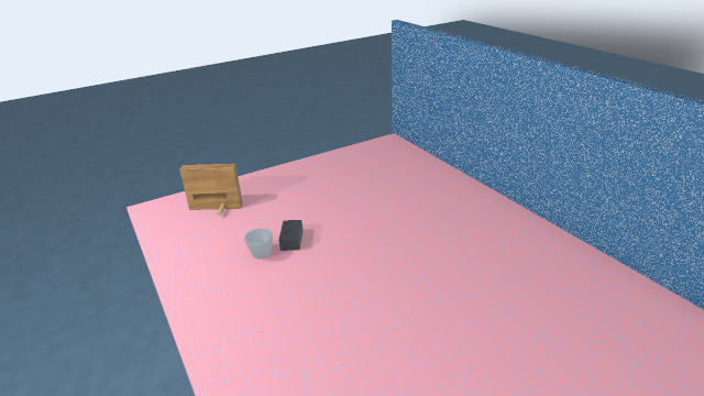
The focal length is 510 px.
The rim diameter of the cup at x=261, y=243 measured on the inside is 5.6 cm.
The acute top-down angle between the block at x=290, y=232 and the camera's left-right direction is 89 degrees.
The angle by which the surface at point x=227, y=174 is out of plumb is 1 degree.
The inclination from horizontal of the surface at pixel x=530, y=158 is 90 degrees.
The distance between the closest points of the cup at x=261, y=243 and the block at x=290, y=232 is 1.4 cm.
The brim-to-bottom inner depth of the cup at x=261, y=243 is 4.1 cm.
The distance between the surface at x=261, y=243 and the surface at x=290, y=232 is 8.8 cm.
